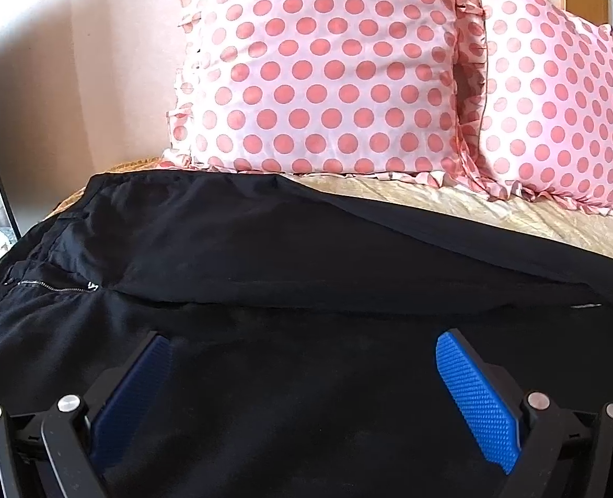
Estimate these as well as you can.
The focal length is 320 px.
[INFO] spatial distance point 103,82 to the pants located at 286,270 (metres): 0.60
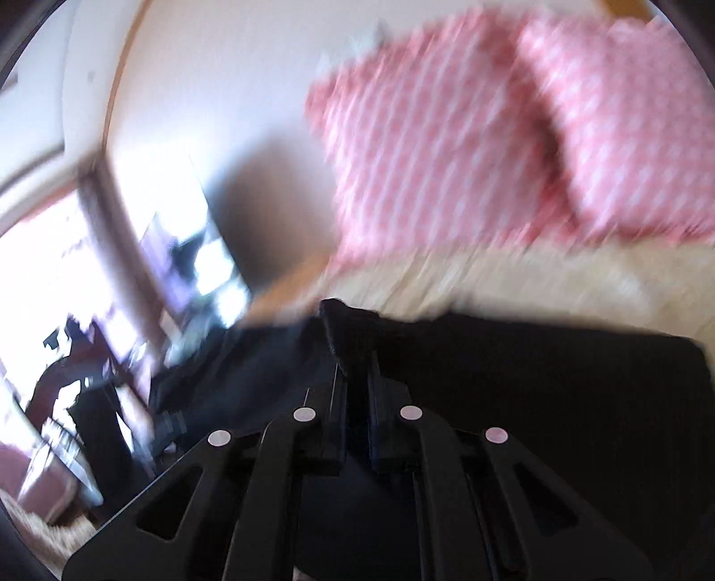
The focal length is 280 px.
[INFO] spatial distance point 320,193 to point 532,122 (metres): 0.57
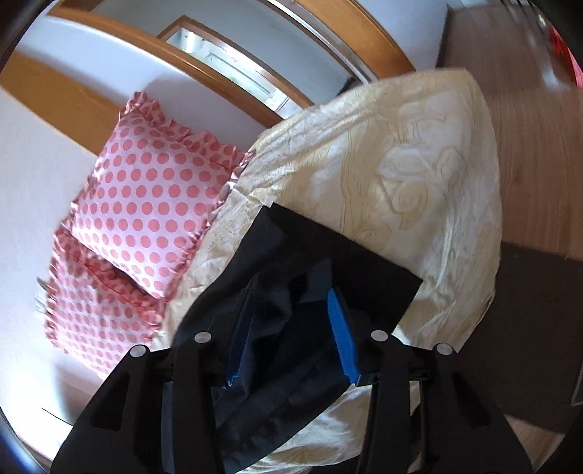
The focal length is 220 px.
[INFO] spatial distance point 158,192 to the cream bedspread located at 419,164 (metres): 0.49
